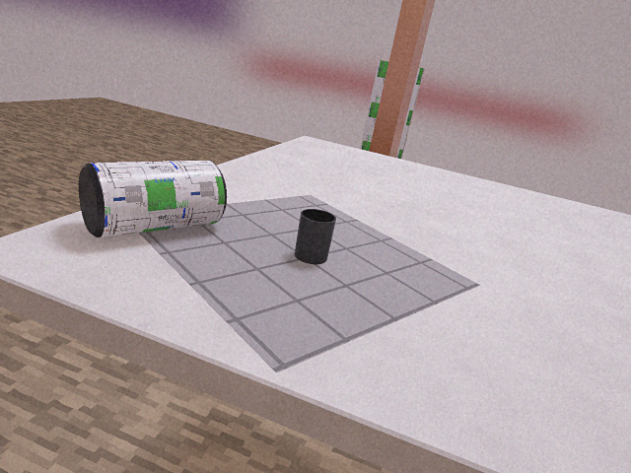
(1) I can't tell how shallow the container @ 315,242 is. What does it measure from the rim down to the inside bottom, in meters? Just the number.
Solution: 0.037
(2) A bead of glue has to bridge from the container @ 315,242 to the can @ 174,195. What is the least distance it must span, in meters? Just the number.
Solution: 0.078
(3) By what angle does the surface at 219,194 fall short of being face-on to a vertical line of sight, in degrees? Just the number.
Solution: 73
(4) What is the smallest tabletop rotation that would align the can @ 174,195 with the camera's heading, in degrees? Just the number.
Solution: 46
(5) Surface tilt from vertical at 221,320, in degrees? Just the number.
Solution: 88
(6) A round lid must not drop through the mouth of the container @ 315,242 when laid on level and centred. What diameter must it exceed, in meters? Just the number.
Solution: 0.032
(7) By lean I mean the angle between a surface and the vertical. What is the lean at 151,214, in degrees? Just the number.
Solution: 8
